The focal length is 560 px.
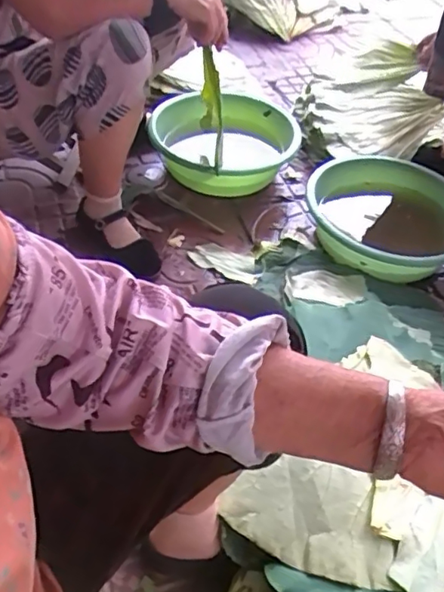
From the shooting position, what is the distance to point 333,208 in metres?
1.348

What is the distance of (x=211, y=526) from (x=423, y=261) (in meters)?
0.647

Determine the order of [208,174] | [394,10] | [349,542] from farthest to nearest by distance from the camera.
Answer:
1. [394,10]
2. [208,174]
3. [349,542]

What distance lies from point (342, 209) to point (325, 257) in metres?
0.260

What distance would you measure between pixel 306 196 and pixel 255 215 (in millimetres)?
124

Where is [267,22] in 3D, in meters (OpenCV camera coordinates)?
(0.155, -0.934, 1.951)

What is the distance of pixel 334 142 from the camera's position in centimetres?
138.9

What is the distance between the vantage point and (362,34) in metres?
2.072

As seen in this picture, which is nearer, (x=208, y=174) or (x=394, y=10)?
(x=208, y=174)

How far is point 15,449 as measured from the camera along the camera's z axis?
1.022 ft

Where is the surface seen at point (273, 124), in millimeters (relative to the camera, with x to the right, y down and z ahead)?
(126, -419, 1386)

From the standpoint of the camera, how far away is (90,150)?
3.249 ft

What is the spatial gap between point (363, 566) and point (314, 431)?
1.261 ft

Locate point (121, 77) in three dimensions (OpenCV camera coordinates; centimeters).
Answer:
(-16.1, -34.8, 90.3)

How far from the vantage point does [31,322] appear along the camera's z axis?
1.013ft

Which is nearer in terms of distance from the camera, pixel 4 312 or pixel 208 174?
pixel 4 312

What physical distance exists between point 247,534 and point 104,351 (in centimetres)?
41.5

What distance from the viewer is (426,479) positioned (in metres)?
0.346

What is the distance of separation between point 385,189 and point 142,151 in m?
0.592

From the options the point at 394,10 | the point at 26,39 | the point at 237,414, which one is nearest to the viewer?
the point at 237,414

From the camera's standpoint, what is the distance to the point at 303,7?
2034 millimetres

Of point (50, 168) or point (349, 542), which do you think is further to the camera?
point (50, 168)

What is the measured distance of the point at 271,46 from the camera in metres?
1.920
